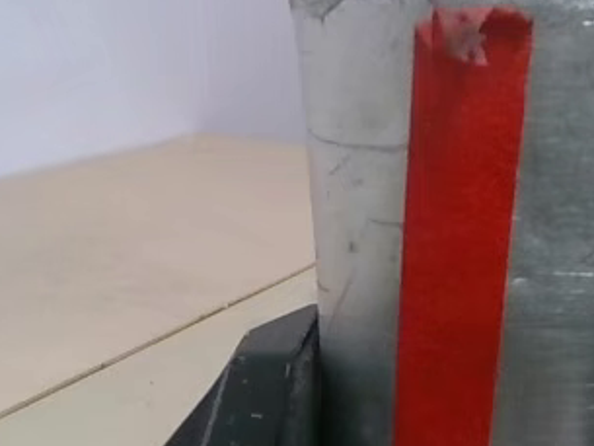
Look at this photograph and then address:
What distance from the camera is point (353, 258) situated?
0.242 feet

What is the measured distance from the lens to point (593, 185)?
0.208 ft

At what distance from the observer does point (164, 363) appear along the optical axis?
0.348 meters

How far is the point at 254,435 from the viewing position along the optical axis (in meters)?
0.069

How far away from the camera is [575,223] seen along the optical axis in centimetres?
6.4

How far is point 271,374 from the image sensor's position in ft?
0.254

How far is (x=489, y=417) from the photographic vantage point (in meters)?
0.070

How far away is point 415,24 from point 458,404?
3.5 centimetres

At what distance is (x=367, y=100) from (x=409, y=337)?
2.2 cm

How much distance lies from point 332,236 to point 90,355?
303 millimetres

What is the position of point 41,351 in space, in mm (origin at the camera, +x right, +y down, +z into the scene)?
(-116, 60, 366)

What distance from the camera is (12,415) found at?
1.018 ft

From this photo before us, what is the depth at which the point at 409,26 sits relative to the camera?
0.211ft

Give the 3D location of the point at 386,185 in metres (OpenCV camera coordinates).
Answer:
(0.008, -0.003, 0.069)

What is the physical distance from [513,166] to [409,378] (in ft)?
0.075

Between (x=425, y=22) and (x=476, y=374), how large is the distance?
0.104ft

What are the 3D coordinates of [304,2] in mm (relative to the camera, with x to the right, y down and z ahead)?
(1, -20, 73)
